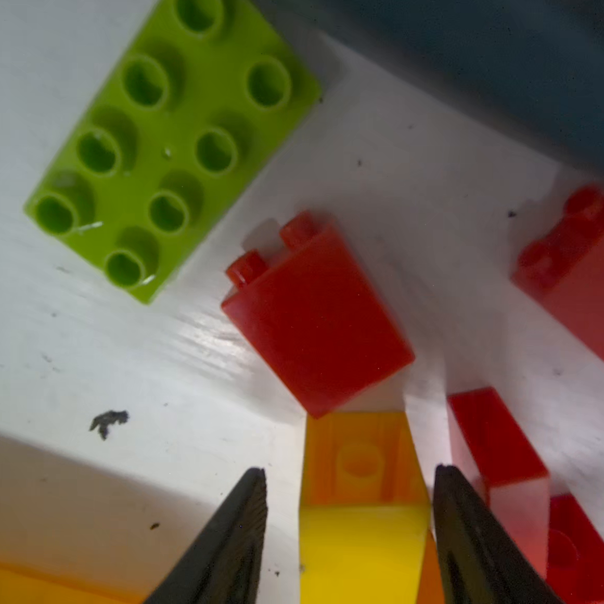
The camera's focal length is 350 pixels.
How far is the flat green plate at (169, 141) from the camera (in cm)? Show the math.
True span ≈ 6.2 cm
Edges: (71, 249), (264, 18)
Span in the image = √((264 - 71)² + (249 - 18)²) = 301 px
Depth = focal length × true span / span in the image = 350 × 6.2 / 301 = 7.2 cm
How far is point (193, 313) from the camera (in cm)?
9.6
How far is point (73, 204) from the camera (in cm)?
7.2
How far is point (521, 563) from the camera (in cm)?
6.3
